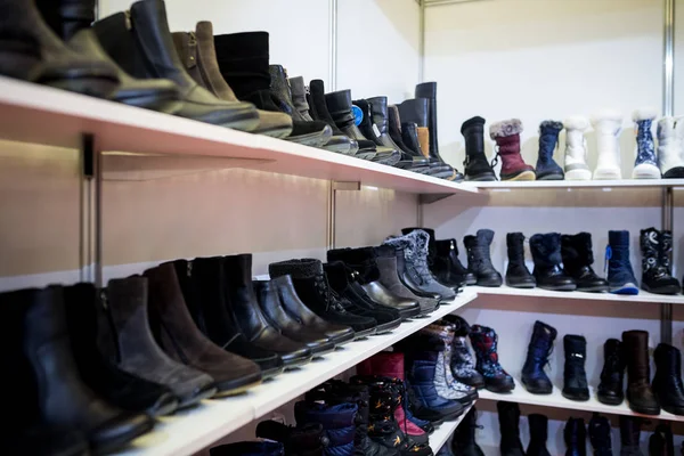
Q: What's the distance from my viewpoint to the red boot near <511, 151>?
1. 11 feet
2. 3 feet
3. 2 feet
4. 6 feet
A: 1.
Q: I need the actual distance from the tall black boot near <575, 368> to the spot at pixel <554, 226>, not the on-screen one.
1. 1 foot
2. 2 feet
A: 2.
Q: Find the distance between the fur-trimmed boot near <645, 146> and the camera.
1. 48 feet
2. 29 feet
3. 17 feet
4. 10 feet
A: 4.
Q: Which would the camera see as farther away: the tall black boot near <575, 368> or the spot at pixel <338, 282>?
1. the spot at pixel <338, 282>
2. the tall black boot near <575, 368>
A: 2.
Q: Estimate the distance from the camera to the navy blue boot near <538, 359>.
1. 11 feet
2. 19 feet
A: 1.
